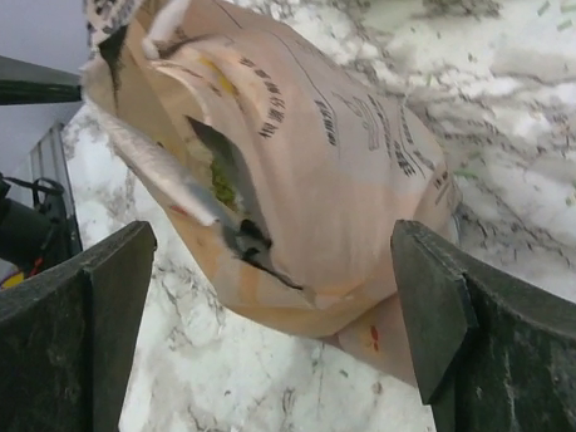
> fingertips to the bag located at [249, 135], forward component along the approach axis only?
2 centimetres.
